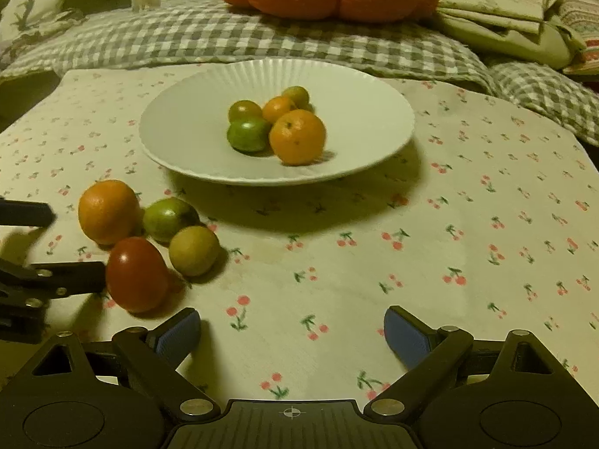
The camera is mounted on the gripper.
[request] Measuring how far the large orange at 298,135 is from the yellow fruit at 194,248, with the tape's end hooked on the yellow fruit at 194,248, which way does the tape run across the photo: right or left? Answer in JSON.
[reply] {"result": "right"}
[request] Asked to hand over the right-hand one of the two as seen in the picture, which would you give, the large orange at 298,135 or the yellow fruit at 194,248? Answer in JSON.
[reply] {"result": "the large orange"}
[request] Drag the cherry-print cloth at 492,228 horizontally toward the nearest side edge of the frame. Which of its sides is at the back, right or left? Answer in JSON.
[reply] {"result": "left"}
